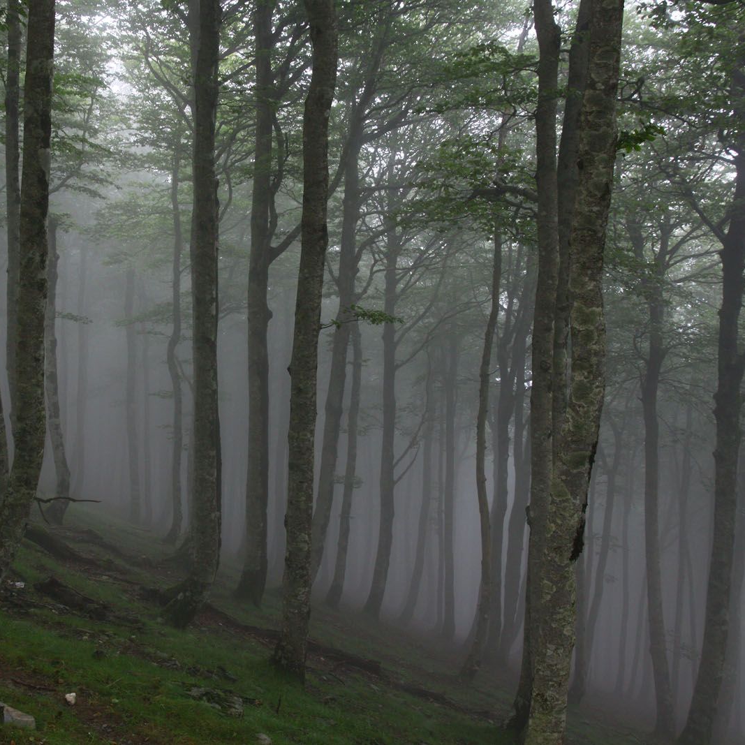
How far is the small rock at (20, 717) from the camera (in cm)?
569.1
